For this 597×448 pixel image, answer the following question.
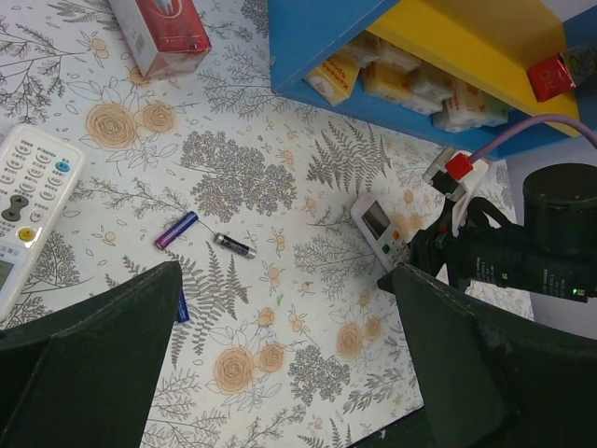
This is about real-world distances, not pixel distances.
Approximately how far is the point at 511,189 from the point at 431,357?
77.9 centimetres

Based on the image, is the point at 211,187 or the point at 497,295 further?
the point at 497,295

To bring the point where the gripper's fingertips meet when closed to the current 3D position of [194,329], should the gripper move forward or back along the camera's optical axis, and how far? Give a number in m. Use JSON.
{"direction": "forward", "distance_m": 0.168}

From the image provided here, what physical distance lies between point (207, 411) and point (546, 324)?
0.718 meters

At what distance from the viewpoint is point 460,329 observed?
0.092 metres

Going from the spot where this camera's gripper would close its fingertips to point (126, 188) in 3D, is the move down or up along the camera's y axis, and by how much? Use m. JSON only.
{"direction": "up", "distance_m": 0.051}

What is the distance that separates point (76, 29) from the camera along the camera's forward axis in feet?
0.976

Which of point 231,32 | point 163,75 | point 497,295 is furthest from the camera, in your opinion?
point 497,295

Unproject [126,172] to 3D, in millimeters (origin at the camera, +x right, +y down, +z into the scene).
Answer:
(-138, -46, 304)

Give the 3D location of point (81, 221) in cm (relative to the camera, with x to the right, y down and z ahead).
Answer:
(-16.1, -0.4, 27.9)

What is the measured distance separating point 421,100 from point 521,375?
0.505 metres

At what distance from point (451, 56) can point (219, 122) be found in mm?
242

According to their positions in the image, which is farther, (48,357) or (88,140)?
(88,140)

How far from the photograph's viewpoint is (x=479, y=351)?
83 mm

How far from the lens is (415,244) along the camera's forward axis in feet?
1.191

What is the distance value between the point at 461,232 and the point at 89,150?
349 mm

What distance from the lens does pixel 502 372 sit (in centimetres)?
7.4

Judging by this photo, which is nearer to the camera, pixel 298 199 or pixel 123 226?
pixel 123 226

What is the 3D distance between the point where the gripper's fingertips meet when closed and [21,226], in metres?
0.198

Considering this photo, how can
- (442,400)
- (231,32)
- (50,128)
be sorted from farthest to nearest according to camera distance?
(231,32)
(50,128)
(442,400)

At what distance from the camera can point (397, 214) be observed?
503mm

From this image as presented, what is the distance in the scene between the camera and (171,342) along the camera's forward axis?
304 millimetres

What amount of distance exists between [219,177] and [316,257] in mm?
138

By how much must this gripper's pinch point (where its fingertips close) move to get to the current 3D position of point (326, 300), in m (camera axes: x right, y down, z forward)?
(0.040, 0.063, 0.257)

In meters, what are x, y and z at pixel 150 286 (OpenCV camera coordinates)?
(-0.046, 0.019, 0.121)

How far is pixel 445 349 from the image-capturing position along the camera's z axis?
101 millimetres

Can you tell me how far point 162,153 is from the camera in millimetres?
324
